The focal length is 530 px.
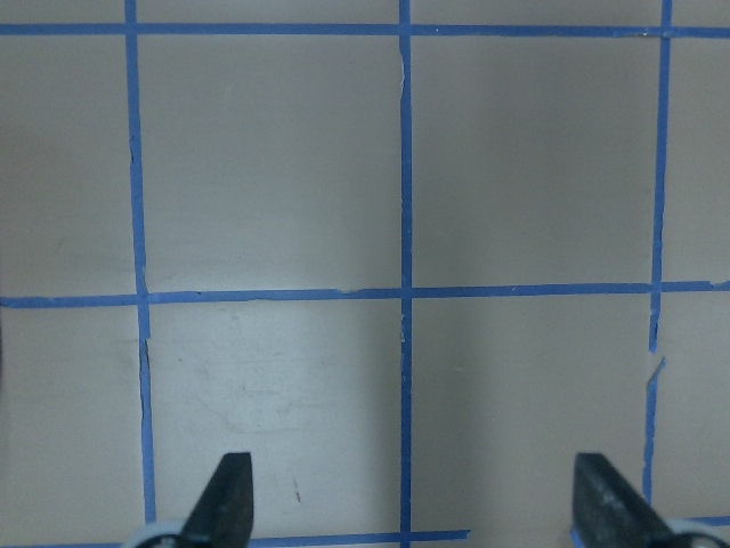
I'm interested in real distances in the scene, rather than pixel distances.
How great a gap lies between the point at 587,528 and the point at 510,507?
0.423m

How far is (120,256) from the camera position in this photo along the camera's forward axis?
472mm

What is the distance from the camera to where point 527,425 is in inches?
20.11

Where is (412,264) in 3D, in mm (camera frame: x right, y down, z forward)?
(41, -11, 490)

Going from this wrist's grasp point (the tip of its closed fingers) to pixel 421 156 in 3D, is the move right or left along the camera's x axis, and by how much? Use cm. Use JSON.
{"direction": "right", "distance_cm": 3.6}

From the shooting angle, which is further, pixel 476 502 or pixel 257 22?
pixel 476 502

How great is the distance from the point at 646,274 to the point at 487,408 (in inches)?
7.80

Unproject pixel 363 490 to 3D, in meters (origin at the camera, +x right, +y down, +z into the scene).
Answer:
(-0.005, 0.205, 0.506)

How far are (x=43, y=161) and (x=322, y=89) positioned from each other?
25.1 centimetres

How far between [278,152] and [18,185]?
22.8 centimetres

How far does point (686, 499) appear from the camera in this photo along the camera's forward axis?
1.734 ft

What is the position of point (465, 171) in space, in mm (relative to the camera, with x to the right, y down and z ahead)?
(90, -96, 486)

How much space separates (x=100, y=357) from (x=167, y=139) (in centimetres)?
20.5

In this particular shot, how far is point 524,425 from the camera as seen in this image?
0.510 meters

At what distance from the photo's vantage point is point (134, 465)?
489mm

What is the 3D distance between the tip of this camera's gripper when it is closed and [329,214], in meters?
0.344

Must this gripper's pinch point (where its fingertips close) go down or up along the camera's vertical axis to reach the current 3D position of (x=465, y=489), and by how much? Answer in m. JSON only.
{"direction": "down", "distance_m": 0.149}

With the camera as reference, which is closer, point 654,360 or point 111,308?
point 111,308

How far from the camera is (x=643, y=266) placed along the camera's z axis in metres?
0.504

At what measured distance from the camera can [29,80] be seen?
0.454 metres

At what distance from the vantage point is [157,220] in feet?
1.549

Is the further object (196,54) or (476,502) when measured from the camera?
(476,502)

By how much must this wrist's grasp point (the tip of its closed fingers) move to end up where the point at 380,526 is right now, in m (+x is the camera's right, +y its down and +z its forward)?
(-0.001, 0.184, 0.350)

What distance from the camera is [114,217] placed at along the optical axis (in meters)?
0.469

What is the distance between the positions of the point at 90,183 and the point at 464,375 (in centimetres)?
38.1
